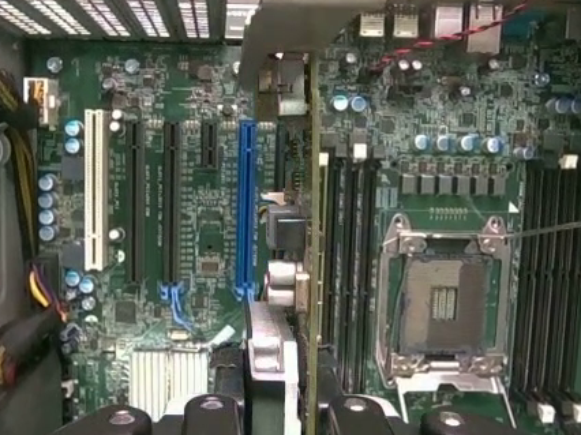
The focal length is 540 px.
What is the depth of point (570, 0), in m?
0.26
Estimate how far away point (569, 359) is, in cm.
31.0
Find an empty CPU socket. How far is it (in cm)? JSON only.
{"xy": [442, 306], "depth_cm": 30.9}
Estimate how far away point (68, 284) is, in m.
0.29
